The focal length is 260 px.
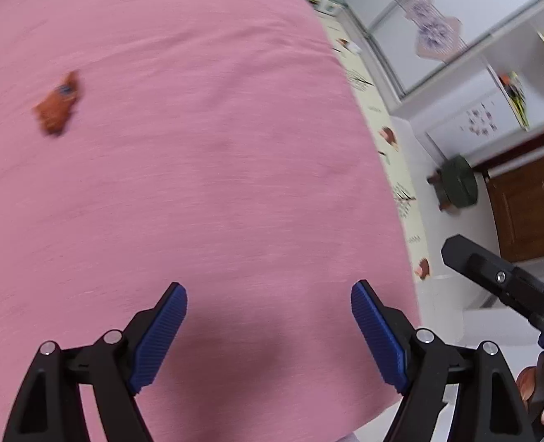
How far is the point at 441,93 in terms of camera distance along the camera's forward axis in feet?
3.652

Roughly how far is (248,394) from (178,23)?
0.561 metres

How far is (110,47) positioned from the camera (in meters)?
0.267

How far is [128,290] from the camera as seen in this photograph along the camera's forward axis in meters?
0.223

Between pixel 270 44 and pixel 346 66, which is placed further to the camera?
pixel 346 66

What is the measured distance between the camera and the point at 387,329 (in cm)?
8.1

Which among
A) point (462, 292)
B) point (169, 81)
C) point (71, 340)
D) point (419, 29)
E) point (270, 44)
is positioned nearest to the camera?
point (71, 340)

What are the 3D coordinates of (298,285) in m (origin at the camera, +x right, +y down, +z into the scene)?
(0.031, 0.076, 0.295)

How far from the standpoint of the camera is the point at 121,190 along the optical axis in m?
0.242

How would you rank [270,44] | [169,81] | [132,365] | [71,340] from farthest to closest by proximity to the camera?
1. [270,44]
2. [169,81]
3. [71,340]
4. [132,365]

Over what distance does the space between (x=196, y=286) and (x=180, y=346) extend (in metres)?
0.067

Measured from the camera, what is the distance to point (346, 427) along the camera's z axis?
0.265 metres

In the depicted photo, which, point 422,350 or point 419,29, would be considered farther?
point 419,29

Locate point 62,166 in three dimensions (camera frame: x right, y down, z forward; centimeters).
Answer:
(-24.5, -6.4, 21.8)

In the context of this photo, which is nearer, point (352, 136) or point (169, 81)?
point (169, 81)

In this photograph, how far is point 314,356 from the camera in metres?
0.279

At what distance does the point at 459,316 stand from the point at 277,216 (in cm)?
169.6

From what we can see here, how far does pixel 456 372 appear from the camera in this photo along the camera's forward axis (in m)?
0.058

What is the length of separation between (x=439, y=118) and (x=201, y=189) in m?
1.579

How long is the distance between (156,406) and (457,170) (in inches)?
64.48

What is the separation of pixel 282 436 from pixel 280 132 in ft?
1.332

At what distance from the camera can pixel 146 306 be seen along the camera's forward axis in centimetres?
22.6

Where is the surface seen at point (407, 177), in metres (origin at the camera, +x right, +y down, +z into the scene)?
(0.757, -0.243, 1.264)
